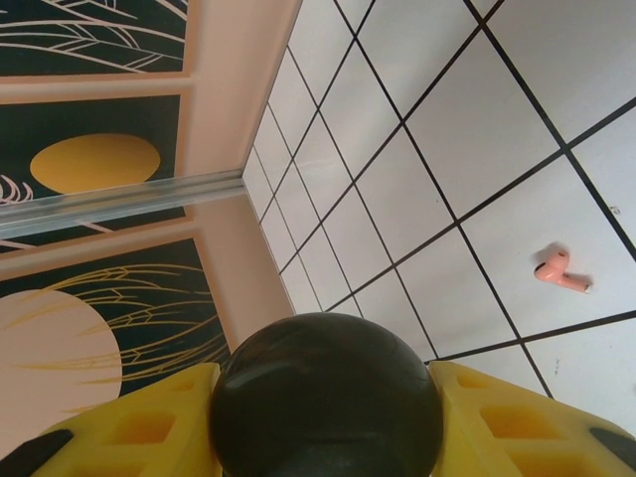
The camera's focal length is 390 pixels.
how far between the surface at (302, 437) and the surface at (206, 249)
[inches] The surface at (206, 249) lies at a distance from the surface at (302, 437) of about 27.2 inches.
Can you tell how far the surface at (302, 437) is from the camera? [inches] The surface at (302, 437) lies at roughly 2.8 inches from the camera.
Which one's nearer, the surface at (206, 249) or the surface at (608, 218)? Between the surface at (608, 218) and the surface at (206, 249), the nearer to the camera turns out to be the surface at (608, 218).
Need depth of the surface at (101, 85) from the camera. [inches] The surface at (101, 85) is at a depth of 18.7 inches.
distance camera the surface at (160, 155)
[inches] The photo places the surface at (160, 155) at a depth of 25.4 inches.
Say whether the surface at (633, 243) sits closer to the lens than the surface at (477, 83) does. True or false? true
